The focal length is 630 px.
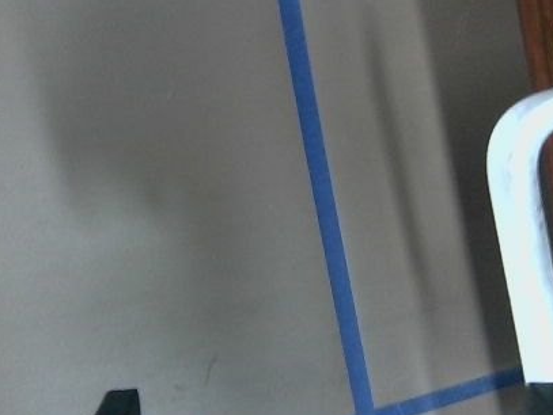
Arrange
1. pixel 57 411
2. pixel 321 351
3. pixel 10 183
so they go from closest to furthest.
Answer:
pixel 10 183 → pixel 57 411 → pixel 321 351

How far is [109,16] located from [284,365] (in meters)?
0.182

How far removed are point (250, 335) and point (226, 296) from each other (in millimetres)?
23

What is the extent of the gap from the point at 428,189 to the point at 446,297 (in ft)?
0.189

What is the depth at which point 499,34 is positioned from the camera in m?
0.310

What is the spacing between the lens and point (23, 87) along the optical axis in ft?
0.874

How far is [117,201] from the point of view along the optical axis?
11.12 inches

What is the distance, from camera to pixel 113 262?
0.939ft

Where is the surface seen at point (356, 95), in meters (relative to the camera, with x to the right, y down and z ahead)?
(0.038, -0.054, 0.299)

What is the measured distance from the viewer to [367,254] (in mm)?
313

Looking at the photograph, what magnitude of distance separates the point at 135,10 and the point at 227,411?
0.192 m

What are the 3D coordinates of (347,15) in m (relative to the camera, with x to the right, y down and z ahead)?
(0.033, -0.090, 0.292)

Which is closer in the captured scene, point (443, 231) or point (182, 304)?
point (182, 304)

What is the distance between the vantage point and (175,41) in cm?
27.7

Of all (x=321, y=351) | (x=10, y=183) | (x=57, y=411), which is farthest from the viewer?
(x=321, y=351)

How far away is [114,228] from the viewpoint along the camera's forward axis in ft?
0.932

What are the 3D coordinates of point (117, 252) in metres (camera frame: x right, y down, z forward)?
(-0.072, 0.020, 0.286)

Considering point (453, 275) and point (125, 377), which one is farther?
point (453, 275)

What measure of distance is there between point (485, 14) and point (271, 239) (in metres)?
0.154

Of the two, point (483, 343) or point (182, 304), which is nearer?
point (182, 304)

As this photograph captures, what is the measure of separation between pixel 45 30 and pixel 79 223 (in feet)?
0.277

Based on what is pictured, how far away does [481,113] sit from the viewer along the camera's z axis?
1.032ft

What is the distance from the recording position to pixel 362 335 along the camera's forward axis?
1.046ft
